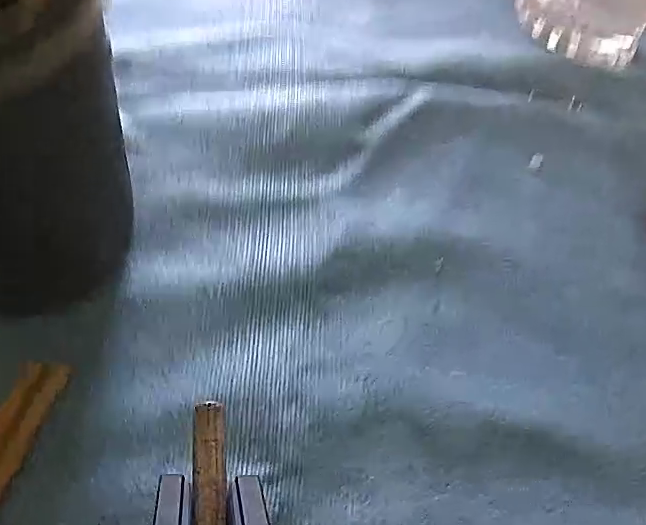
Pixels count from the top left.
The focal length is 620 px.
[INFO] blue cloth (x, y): [361, 244]
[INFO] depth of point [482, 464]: 6.5 in.
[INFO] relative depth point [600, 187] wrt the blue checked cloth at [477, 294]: Not visible.
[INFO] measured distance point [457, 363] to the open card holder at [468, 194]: Not found.
